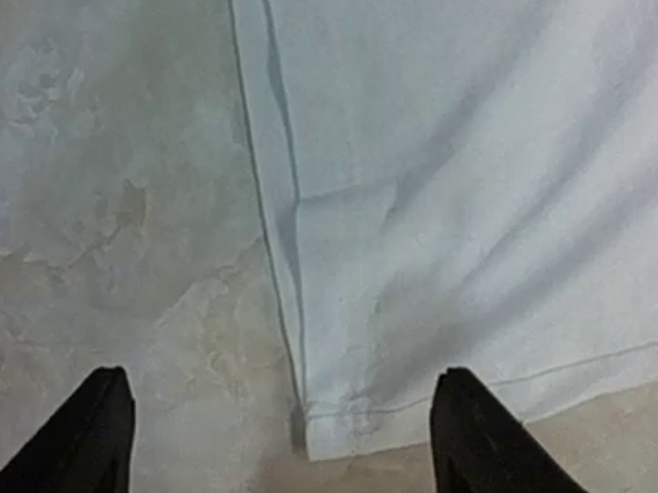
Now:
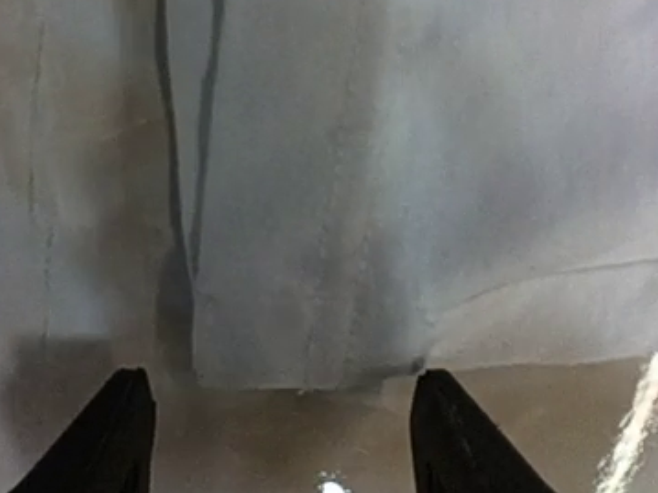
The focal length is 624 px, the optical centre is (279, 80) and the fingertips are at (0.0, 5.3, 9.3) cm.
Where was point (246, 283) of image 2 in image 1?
[325, 411]
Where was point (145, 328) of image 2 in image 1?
[287, 442]
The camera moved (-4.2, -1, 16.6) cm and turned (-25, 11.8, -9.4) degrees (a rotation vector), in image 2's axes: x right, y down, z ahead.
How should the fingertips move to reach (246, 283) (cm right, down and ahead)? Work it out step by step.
Match in image 1: (325, 411)
Lens distortion: too large to triangulate
Depth ≈ 9.9 cm
Right of the camera ≈ -0.5 cm
Down from the camera ≈ 3.4 cm
Offset = (right, down, depth) - fingertips = (-0.5, 3.4, 9.9) - (0.0, 5.3, 9.3) = (-0.5, -1.9, 0.6) cm
Between the fingers? maybe
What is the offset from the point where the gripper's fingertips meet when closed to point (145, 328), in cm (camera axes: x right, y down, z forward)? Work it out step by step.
Match in image 1: (287, 442)
Lens distortion: too large to triangulate
Depth ≈ 10.3 cm
Right of the camera ≈ -2.4 cm
Down from the camera ≈ 4.4 cm
Offset = (right, down, depth) - fingertips = (-2.4, 4.4, 10.3) - (0.0, 5.3, 9.3) = (-2.4, -0.9, 1.0) cm
Between the fingers? maybe
